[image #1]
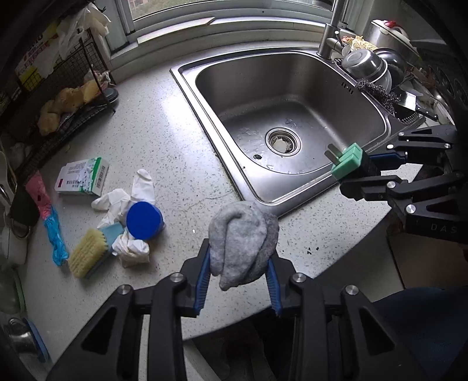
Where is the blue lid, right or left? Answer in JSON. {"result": "left"}
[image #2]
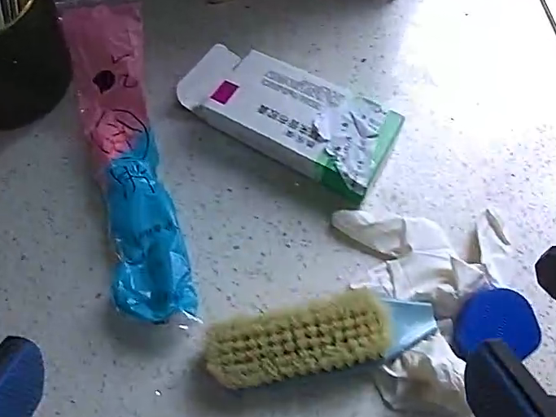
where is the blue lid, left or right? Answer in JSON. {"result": "right"}
